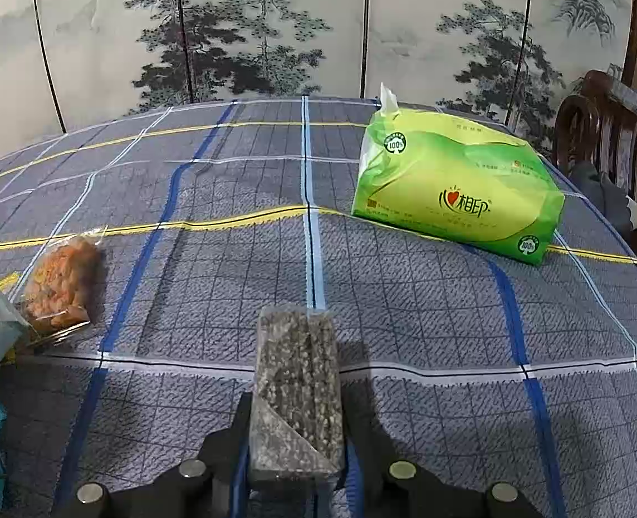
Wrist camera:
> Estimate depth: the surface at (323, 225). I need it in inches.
It's about 7.8 inches away.
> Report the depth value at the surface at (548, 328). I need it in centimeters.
It's roughly 15.7 centimeters from the lens.
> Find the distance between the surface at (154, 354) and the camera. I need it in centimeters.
13.7 centimeters or so.
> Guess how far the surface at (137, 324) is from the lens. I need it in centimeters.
15.0 centimeters, roughly.
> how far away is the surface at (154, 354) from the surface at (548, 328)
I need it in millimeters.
Roughly 204 millimeters.
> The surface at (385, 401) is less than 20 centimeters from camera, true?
yep
